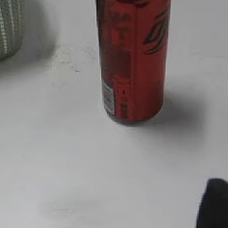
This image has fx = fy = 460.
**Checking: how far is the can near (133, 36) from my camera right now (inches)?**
12.8 in

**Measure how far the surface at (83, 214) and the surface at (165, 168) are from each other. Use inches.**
3.0 in

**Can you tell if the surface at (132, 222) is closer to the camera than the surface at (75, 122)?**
yep

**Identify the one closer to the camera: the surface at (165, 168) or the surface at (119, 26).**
the surface at (119, 26)

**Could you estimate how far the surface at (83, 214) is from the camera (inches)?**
13.7 in

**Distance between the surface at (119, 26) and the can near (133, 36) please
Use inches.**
0.5 in

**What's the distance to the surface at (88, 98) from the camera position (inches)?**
16.9 in

